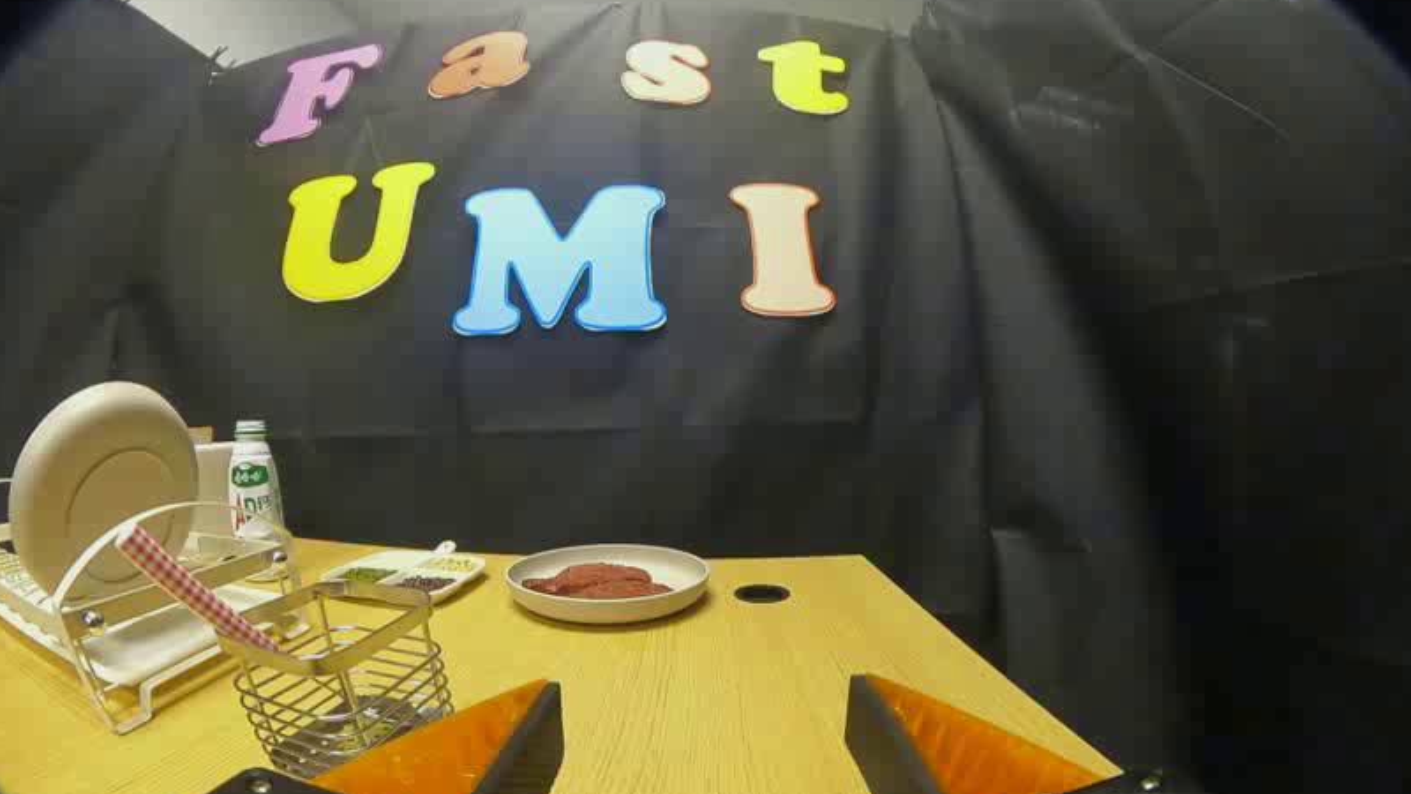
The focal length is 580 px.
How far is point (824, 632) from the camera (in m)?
0.445
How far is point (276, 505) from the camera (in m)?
0.507
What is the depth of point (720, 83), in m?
0.868
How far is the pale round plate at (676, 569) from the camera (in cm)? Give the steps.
True size ≈ 19.3 cm
Edge pixels: (509, 588), (708, 580)
Apparent size = √((708 − 509)² + (588 − 580)²) = 199 px
Depth = focal length × true size ÷ apparent size = 580 × 19.3 ÷ 199 = 56.3 cm
